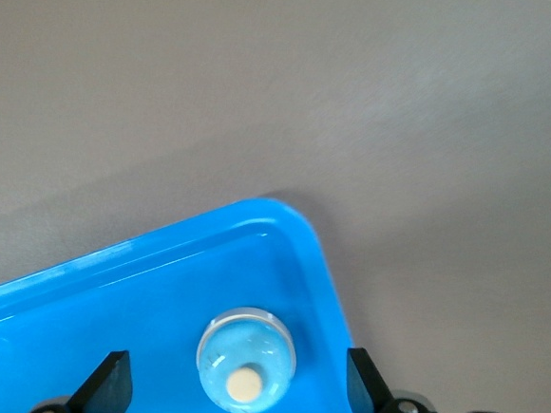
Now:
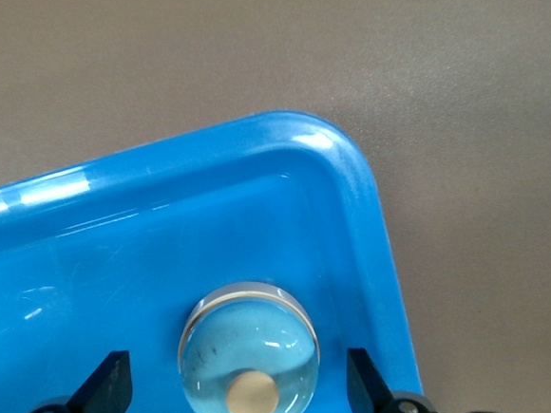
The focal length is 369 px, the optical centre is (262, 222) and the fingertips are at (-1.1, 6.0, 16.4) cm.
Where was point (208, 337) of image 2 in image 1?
[215, 346]
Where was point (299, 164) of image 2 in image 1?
[268, 230]
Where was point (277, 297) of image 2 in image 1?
[262, 317]
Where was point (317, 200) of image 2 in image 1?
[284, 251]
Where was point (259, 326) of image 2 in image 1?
[248, 338]
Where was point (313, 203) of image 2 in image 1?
[281, 252]
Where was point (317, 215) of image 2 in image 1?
[285, 260]
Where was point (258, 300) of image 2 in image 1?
[247, 320]
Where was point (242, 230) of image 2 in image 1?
[235, 272]
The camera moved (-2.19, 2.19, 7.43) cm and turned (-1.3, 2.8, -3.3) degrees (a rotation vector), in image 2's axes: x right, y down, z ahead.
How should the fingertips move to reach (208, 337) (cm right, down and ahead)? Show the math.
Match in image 1: (215, 346)
Lens distortion: small
Corrected for the turn = (215, 346) rotated by (1.3, -2.8, 3.3) degrees = (190, 334)
Shift in x = 190 - 208 = -18 px
Pixels from centre = 190 - 262 = -72 px
Depth = (focal length · move right - pixels from centre · move ahead) / shift = (369 · (-2.19) - (-72) · 7.43) / (-18) = (-808.11 - (-534.96)) / (-18) = -273.15 / (-18) = 15.2 cm
Right of the camera = (x - centre x) · depth / focal length = (208 - 262) · 15.2 / 369 = -2.2 cm
Down from the camera = (y - centre y) · depth / focal length = (337 - 222) · 15.2 / 369 = 4.7 cm
From the fingertips = (right, down, depth) - fingertips = (-2.2, 4.7, 15.2) - (-1.1, 6.0, 16.4) = (-1.1, -1.3, -1.2) cm
Would the fingertips close on that exact spot? maybe
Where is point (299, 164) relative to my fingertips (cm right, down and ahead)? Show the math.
Match in image 1: (268, 230)
Lens distortion: small
Corrected for the turn = (268, 230) rotated by (1.3, -2.8, 3.3) degrees = (250, 221)
Shift in y = 221 - 164 = 57 px
Pixels from centre = 221 - 222 = -1 px
Depth = (focal length · move down - pixels from centre · move ahead) / shift = (369 · 2.19 - (-1) · 7.43) / 57 = (808.11 - (-7.43)) / 57 = 815.54 / 57 = 14.3 cm
Right of the camera = (x - centre x) · depth / focal length = (299 - 262) · 14.3 / 369 = 1.4 cm
Down from the camera = (y - centre y) · depth / focal length = (164 - 222) · 14.3 / 369 = -2.2 cm
From the fingertips = (right, down, depth) - fingertips = (1.4, -2.2, 14.3) - (-1.1, 6.0, 16.4) = (2.5, -8.2, -2.1) cm
Would the fingertips close on that exact spot? no
